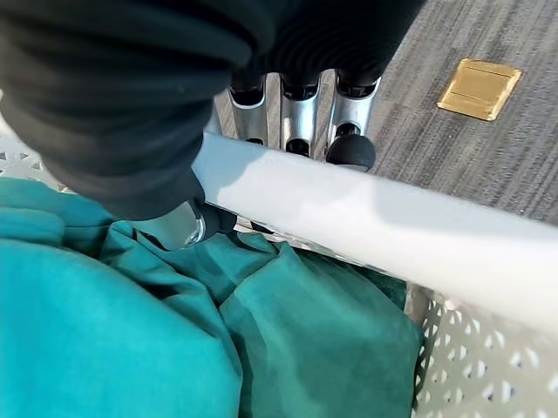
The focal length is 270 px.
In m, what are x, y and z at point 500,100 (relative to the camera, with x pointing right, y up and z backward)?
(0.536, 0.278, -0.626)

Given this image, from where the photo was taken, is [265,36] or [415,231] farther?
[415,231]

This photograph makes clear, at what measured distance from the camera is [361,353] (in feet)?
0.443

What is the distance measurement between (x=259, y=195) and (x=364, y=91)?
0.186ft

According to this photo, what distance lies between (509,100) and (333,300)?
76.9 centimetres

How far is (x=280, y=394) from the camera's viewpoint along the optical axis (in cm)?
12.6

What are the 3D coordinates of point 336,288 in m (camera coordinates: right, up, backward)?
(0.036, -0.034, -0.141)

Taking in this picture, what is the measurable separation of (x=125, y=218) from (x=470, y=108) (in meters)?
0.823

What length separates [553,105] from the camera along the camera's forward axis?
0.564 m

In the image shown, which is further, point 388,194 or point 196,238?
point 196,238

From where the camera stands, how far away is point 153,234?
91 mm

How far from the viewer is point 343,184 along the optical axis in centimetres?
7.9

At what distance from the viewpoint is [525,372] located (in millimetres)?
77

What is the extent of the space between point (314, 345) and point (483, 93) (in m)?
0.794

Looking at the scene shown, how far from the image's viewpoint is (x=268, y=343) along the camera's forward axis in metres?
0.130

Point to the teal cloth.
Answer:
(131, 331)

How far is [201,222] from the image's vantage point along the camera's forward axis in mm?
97

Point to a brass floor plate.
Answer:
(479,86)

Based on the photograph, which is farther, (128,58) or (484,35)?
(484,35)
